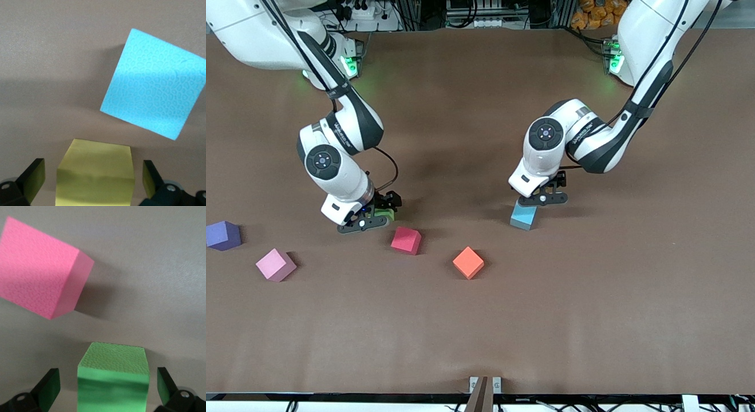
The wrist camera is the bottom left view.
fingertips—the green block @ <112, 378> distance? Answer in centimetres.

I'd put it at 3.4cm.

